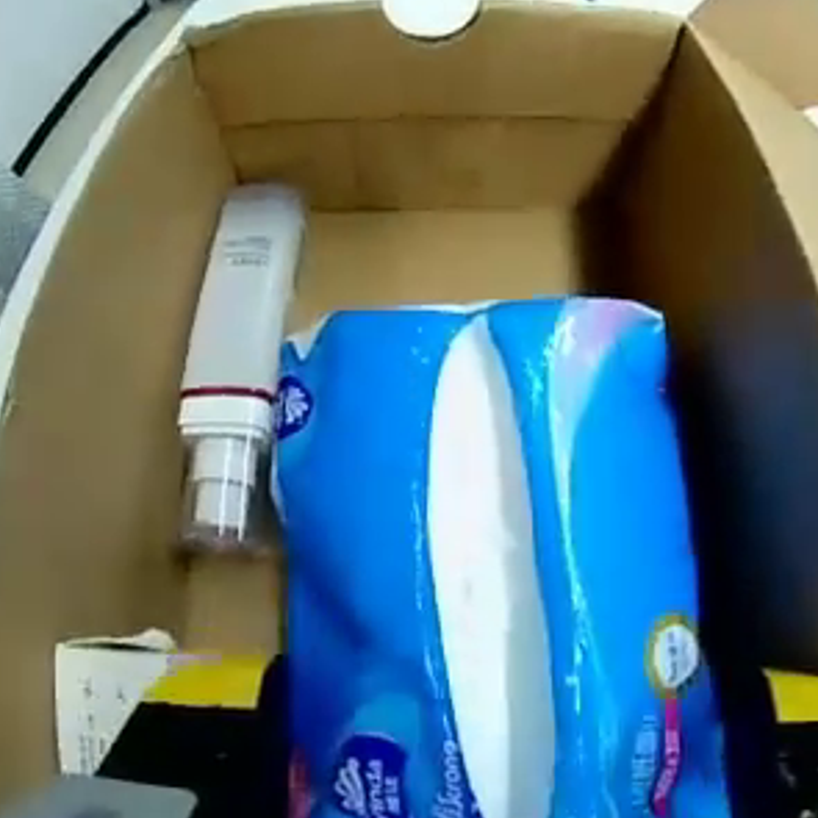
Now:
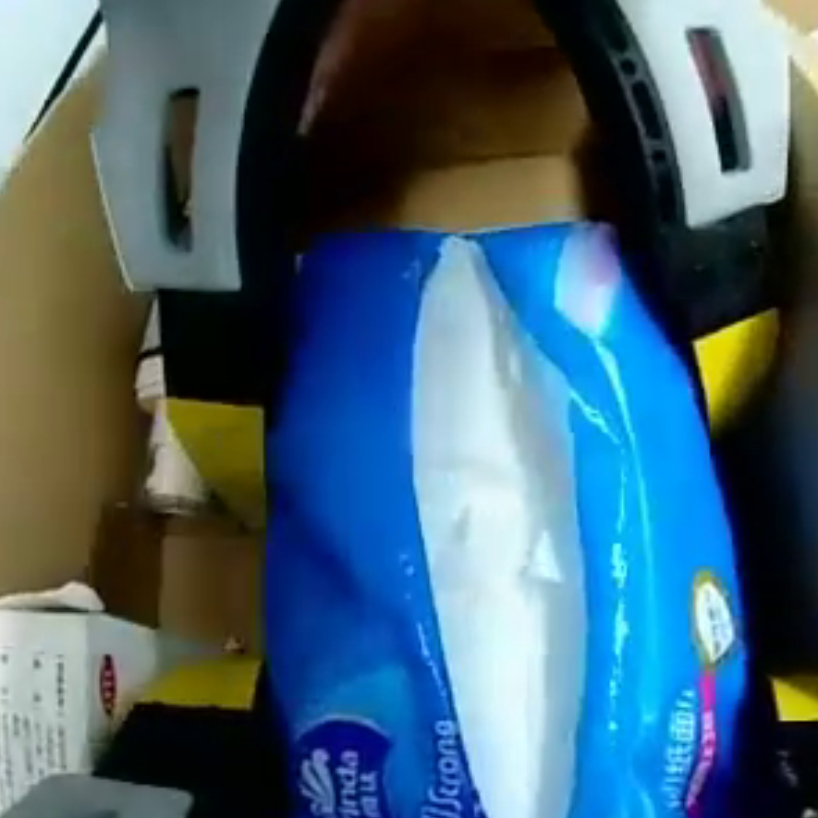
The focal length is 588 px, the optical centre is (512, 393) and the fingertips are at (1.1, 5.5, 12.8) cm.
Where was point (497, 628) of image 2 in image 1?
[494, 663]
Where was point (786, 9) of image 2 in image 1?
[782, 87]
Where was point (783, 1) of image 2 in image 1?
[780, 79]
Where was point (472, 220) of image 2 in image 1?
[478, 295]
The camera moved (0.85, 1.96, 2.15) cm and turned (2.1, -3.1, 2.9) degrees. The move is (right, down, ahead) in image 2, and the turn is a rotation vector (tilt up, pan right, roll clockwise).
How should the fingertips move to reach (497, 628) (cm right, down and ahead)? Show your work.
Same point in image 1: (494, 663)
Lens distortion: too large to triangulate
Depth by eye ≈ 7.5 cm
Right of the camera ≈ -0.2 cm
Down from the camera ≈ 3.2 cm
From the fingertips = (right, down, depth) - fingertips = (-0.2, 3.2, 7.5) - (1.1, 5.5, 12.8) = (-1.3, -2.3, -5.3) cm
Is that point where the fingertips would close? no
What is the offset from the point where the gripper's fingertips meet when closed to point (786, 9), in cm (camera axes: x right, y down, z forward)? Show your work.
Same point in image 1: (782, 87)
Lens distortion: too large to triangulate
Depth by eye ≈ 14.6 cm
Right of the camera ≈ 8.9 cm
Down from the camera ≈ -12.5 cm
From the fingertips = (right, down, depth) - fingertips = (8.9, -12.5, 14.6) - (1.1, 5.5, 12.8) = (7.8, -18.0, 1.8) cm
Is that point where the fingertips would close? no
